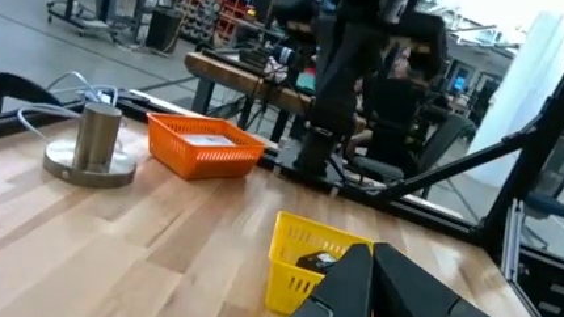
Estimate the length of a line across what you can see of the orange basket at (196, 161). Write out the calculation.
Actual size ≈ 16.2 cm
Opposite edges: (150, 144), (259, 154)
Size in pixels = sqrt((259 - 150)^2 + (154 - 144)^2) = 109 px
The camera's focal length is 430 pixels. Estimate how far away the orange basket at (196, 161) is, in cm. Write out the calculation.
Distance from the camera = focal length * actual size / size in pixels = 430 * 16.2 / 109 = 63.9 cm
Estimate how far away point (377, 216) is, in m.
0.777
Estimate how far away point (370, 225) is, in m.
0.719
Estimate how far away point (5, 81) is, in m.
0.562
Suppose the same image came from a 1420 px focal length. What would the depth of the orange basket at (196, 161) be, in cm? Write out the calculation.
Distance from the camera = focal length * actual size / size in pixels = 1420 * 16.2 / 109 = 211.0 cm
